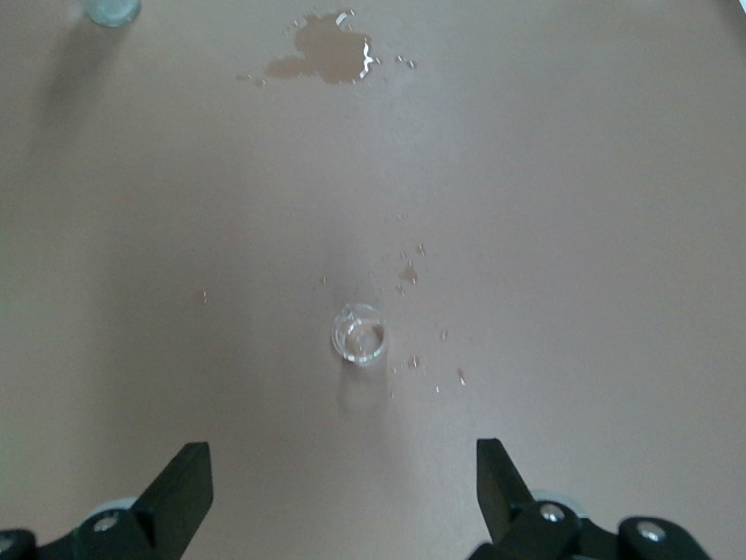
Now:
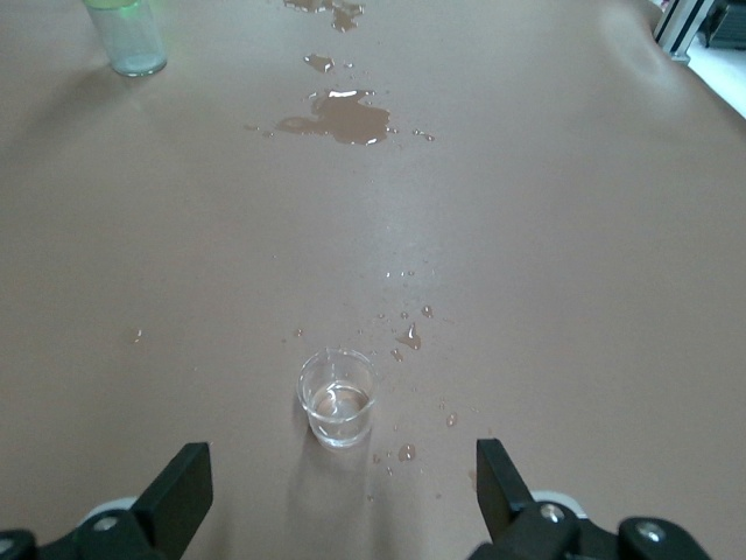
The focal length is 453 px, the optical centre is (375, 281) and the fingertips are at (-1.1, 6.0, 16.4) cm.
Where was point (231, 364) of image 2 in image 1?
[278, 314]
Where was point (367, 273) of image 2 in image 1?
[369, 220]
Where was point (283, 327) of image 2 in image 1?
[311, 277]
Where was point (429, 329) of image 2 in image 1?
[423, 265]
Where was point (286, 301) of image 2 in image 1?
[309, 255]
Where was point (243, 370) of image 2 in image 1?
[287, 318]
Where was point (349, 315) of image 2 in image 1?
[359, 261]
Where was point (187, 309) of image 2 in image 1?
[233, 271]
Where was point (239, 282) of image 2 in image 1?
[268, 242]
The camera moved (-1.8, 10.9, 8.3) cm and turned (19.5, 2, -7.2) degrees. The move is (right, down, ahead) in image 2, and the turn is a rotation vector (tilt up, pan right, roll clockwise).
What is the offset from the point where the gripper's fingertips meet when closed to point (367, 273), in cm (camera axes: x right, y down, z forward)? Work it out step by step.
Same point in image 1: (369, 220)
Lens distortion: small
Corrected for the turn = (369, 220) rotated by (-19.5, -2, 7.2) degrees = (351, 374)
Shift in y = 374 - 273 = 101 px
Pixels from centre = 374 - 281 = 93 px
Depth = (focal length * move down - pixels from centre * move ahead) / shift = (453 * 10.9 - 93 * 8.3) / 101 = (4937.7 - 771.9) / 101 = 4165.8 / 101 = 41.2 cm
Right of the camera = (x - centre x) * depth / focal length = (367 - 375) * 41.2 / 453 = -0.7 cm
Down from the camera = (y - centre y) * depth / focal length = (273 - 281) * 41.2 / 453 = -0.7 cm
Offset = (right, down, depth) - fingertips = (-0.7, -0.7, 41.2) - (-1.1, 6.0, 16.4) = (0.4, -6.7, 24.8) cm
Between the fingers? no
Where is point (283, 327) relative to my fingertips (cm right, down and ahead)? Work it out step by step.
Same point in image 1: (311, 277)
Lens distortion: small
Corrected for the turn = (311, 277) rotated by (-19.5, -2, 7.2) degrees = (282, 427)
Shift in y = 427 - 327 = 100 px
Pixels from centre = 427 - 281 = 146 px
Depth = (focal length * move down - pixels from centre * move ahead) / shift = (453 * 10.9 - 146 * 8.3) / 100 = (4937.7 - 1211.8) / 100 = 3725.9 / 100 = 37.3 cm
Right of the camera = (x - centre x) * depth / focal length = (283 - 375) * 37.3 / 453 = -7.6 cm
Down from the camera = (y - centre y) * depth / focal length = (327 - 281) * 37.3 / 453 = 3.8 cm
Offset = (right, down, depth) - fingertips = (-7.6, 3.8, 37.3) - (-1.1, 6.0, 16.4) = (-6.5, -2.2, 20.9) cm
Between the fingers? no
